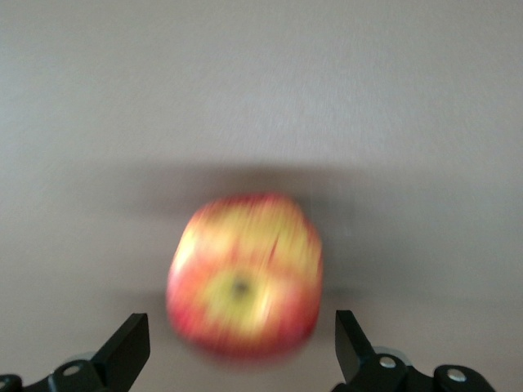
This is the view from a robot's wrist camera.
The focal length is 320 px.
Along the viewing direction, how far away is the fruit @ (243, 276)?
Approximately 12.2 cm.
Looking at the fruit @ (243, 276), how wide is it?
Approximately 6.3 cm.
